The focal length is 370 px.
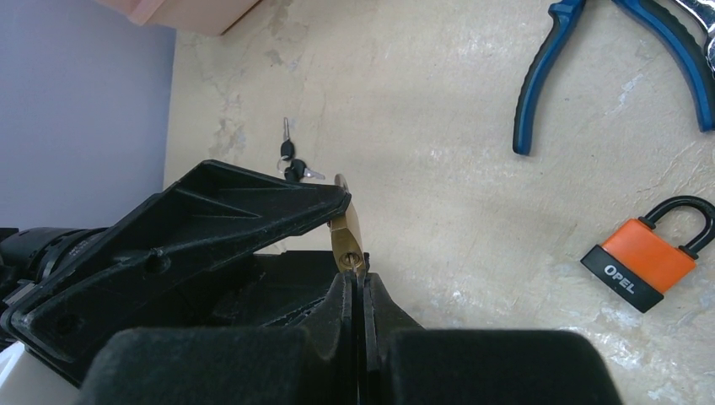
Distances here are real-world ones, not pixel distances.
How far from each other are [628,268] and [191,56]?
2.128 ft

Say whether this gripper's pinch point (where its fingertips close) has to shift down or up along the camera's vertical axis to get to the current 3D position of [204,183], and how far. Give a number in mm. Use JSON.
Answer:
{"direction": "up", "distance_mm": 38}

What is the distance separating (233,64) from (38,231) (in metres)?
0.38

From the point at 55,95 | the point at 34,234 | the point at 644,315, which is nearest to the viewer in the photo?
the point at 34,234

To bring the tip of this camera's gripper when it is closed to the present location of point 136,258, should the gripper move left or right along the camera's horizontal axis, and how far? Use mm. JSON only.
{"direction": "left", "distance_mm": 84}

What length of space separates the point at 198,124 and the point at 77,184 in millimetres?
229

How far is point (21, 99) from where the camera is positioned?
1.716ft

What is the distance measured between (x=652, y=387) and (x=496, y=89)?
23.5cm

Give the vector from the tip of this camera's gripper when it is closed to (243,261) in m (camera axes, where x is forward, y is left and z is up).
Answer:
(0.056, 0.066, -0.004)

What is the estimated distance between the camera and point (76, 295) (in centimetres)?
12.6

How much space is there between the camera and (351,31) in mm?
386

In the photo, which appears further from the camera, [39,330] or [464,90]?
[464,90]

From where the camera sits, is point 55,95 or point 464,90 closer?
point 464,90

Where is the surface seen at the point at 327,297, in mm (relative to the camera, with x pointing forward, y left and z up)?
(105, 10, -26)

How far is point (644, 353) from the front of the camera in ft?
0.78

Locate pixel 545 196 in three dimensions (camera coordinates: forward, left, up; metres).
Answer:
(0.273, -0.136, 0.009)

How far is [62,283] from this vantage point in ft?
0.43

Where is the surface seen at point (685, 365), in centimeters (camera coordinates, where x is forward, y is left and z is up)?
(22.6, -20.0, -9.8)

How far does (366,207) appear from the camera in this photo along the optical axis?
379mm

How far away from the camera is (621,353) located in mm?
246

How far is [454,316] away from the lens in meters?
0.32

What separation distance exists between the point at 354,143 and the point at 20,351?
304 millimetres

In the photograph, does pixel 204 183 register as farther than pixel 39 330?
Yes

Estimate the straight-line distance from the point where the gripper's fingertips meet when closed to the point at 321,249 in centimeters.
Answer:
27.9

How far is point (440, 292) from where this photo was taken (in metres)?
0.33

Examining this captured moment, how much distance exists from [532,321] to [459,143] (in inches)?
6.05

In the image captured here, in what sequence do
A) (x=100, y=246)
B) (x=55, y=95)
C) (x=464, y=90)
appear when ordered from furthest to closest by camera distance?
(x=55, y=95) > (x=464, y=90) > (x=100, y=246)
